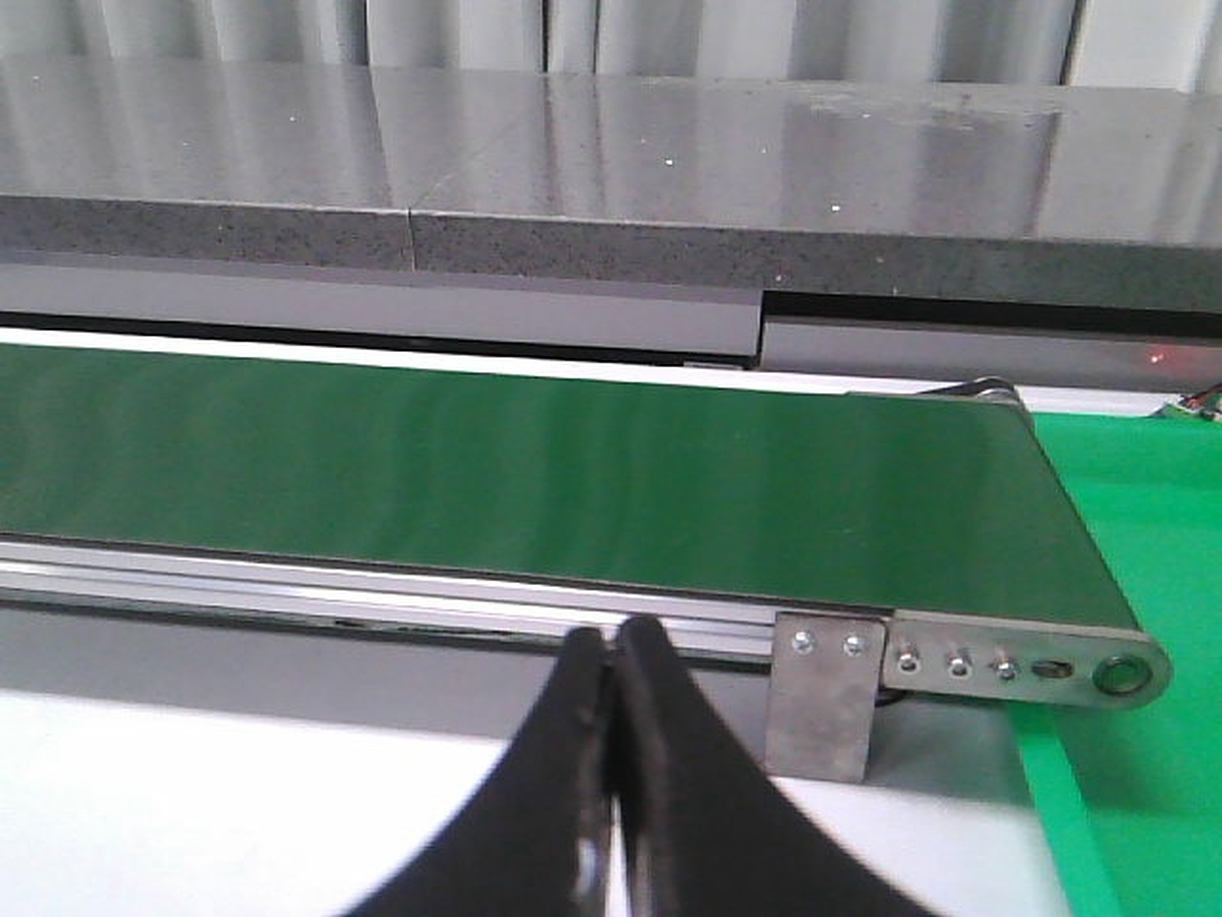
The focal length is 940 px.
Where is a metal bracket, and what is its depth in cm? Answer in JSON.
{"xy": [825, 654], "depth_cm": 29.8}
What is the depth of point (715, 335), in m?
0.62
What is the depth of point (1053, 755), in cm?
29.3
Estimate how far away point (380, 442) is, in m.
0.38
